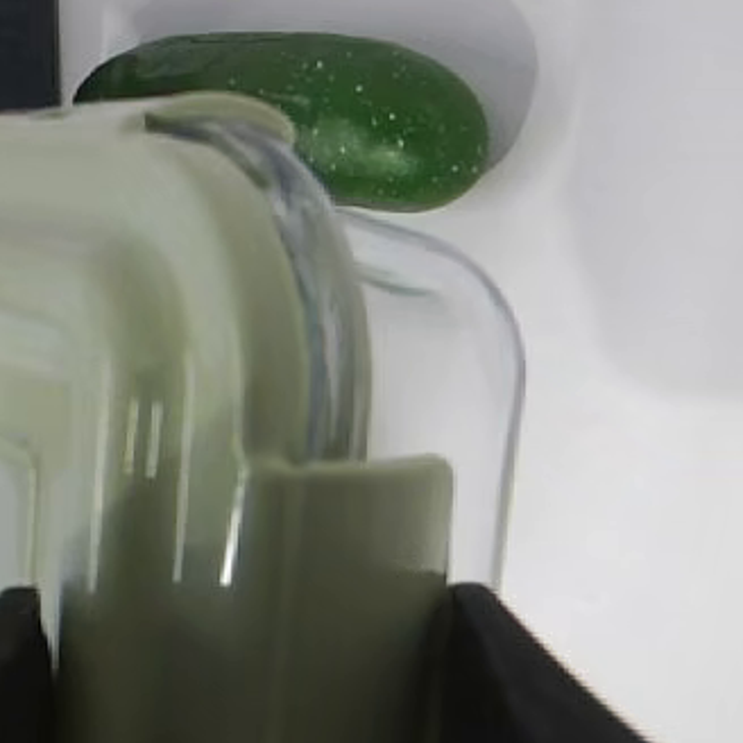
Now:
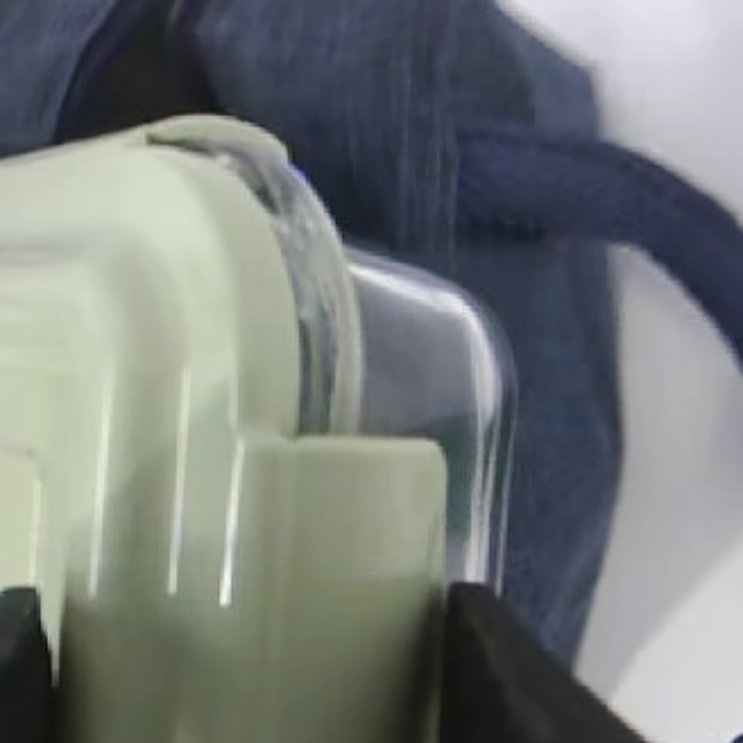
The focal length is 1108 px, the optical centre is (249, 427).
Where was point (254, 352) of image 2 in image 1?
moved
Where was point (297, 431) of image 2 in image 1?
moved
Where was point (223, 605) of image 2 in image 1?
moved
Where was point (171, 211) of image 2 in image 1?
moved
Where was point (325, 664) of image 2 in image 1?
moved
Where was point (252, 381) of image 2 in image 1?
moved
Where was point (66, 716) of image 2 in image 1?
on the gripper
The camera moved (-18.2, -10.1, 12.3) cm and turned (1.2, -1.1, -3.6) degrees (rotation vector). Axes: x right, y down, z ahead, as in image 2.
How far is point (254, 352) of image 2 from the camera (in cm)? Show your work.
Match in image 1: it moved, so can't triangulate
Depth by eye: about 9.7 cm
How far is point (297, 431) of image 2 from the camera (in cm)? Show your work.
Match in image 1: it moved, so can't triangulate
Depth by eye: about 9.9 cm
